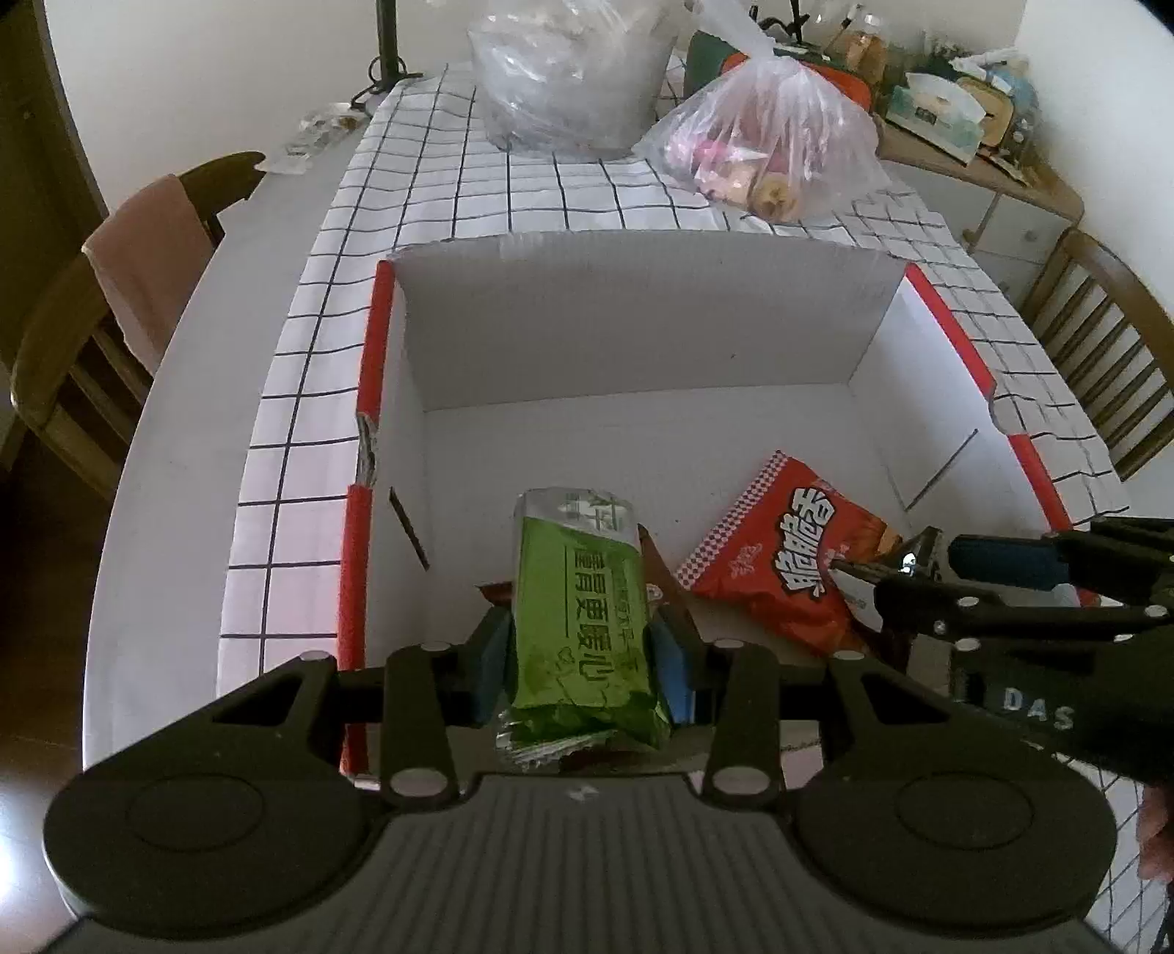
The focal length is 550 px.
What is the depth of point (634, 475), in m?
0.294
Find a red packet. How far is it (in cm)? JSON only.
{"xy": [768, 555], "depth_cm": 24.2}
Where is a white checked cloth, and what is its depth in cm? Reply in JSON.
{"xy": [425, 177], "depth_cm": 47.2}
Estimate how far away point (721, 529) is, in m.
0.265
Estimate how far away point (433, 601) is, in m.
0.252
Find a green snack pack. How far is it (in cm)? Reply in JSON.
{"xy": [580, 610], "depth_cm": 13.7}
